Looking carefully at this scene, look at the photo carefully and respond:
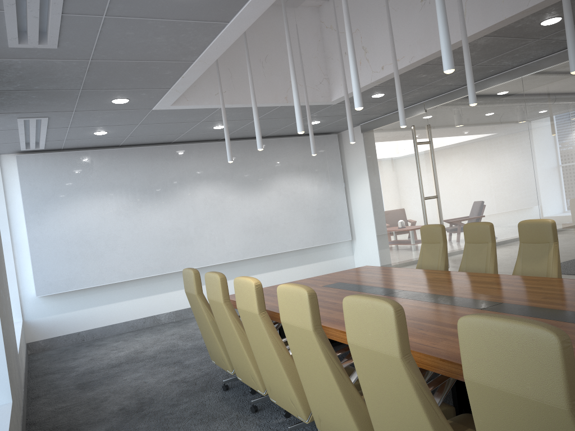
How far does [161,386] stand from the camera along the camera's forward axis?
592 centimetres

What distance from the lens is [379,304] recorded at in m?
2.37

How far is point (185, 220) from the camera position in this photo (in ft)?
32.2

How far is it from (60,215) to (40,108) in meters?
3.22

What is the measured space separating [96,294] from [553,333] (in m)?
8.83

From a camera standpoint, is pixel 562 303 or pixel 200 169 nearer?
pixel 562 303

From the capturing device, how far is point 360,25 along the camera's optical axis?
7.05m

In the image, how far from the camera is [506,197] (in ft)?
25.7

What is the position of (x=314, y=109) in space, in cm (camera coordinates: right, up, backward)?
(46, 180, -848)

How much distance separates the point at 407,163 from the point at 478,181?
1.72 meters

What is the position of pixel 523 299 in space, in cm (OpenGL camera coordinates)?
(192, -69, -406)

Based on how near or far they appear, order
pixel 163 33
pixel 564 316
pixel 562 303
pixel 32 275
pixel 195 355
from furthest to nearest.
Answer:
pixel 32 275 > pixel 195 355 > pixel 163 33 > pixel 562 303 > pixel 564 316

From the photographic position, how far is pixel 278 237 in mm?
10715

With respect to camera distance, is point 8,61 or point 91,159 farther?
point 91,159

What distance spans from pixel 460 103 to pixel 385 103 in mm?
1251

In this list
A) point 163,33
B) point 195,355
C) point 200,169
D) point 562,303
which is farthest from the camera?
point 200,169

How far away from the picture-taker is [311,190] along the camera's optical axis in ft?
36.6

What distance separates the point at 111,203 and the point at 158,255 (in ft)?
4.27

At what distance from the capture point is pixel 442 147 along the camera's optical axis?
888cm

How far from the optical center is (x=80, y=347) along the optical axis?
867cm

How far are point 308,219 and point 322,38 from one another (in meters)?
4.29

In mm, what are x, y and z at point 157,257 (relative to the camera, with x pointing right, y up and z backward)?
(-2486, -811, -9523)

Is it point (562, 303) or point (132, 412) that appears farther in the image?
point (132, 412)
